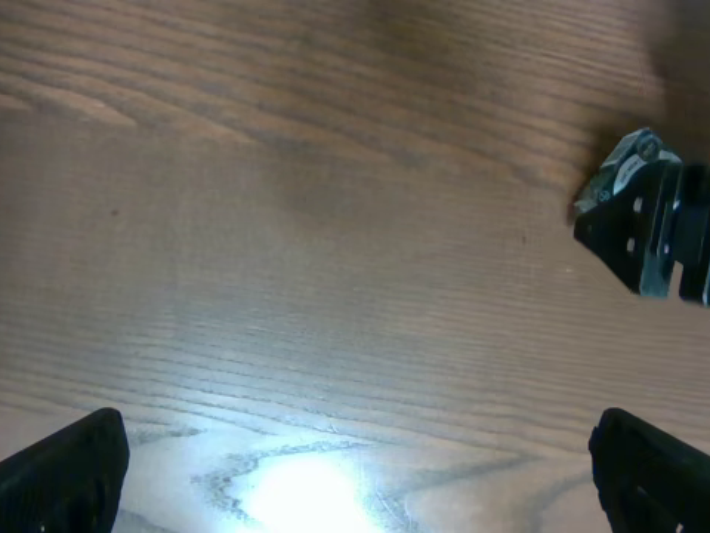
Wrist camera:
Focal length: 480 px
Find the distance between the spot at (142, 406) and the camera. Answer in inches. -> 11.6 inches.
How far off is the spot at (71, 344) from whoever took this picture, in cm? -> The camera is 29.2 centimeters from the spot at (71, 344).
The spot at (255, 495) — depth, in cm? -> Depth: 30.2 centimeters.
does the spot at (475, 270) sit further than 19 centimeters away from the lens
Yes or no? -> yes
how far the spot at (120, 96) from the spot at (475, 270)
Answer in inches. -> approx 9.8 inches
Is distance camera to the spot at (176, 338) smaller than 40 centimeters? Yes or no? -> yes
